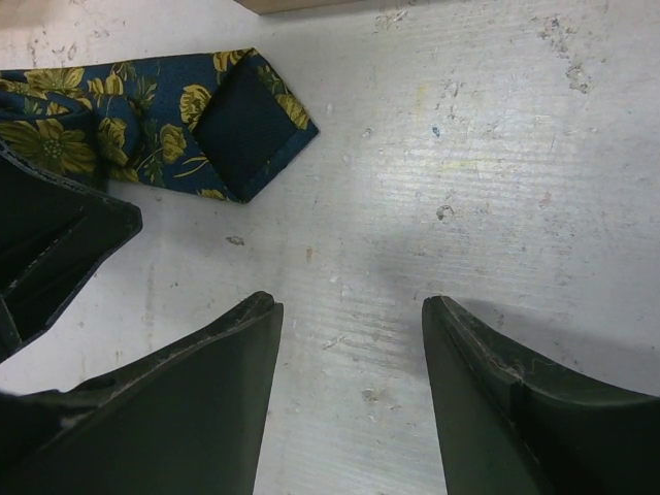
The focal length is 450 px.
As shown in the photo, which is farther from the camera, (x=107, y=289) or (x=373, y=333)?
(x=107, y=289)

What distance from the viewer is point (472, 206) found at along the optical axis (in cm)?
16.4

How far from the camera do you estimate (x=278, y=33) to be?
0.666 feet

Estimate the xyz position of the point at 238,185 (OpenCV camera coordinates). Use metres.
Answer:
(-0.042, -0.029, 0.213)

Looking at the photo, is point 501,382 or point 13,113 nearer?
point 501,382

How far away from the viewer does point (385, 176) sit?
18.1cm

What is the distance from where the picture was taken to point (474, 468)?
0.087 m

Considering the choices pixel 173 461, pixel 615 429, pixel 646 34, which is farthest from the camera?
pixel 646 34

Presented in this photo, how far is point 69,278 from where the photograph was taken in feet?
0.585

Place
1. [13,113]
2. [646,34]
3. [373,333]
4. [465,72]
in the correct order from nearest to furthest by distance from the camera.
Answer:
[646,34] < [465,72] < [373,333] < [13,113]

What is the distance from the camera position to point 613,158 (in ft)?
0.462

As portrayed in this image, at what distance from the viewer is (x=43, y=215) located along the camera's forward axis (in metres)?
0.163

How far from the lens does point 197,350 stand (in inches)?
3.67

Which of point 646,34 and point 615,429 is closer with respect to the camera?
point 615,429

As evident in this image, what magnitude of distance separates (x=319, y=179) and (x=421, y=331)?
0.077 m

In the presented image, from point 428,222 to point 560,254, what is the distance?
0.160ft

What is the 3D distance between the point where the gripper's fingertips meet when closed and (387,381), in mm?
53

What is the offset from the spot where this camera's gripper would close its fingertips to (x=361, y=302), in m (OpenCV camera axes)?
(0.007, 0.005, 0.039)

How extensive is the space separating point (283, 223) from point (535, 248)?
0.108 metres

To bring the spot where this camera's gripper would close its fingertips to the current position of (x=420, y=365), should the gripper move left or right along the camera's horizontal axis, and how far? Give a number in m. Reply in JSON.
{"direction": "right", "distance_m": 0.029}

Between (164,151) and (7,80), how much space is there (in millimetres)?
119

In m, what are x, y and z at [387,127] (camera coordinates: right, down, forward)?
(0.023, -0.048, 0.179)

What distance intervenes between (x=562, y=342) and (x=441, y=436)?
2.44 inches

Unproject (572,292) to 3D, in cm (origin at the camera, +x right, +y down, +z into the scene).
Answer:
(8.3, 1.5, 14.8)

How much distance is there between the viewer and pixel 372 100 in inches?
7.17

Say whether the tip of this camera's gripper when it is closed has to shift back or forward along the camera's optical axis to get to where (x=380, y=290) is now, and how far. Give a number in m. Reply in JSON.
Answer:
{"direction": "forward", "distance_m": 0.034}

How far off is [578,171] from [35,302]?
0.195 meters
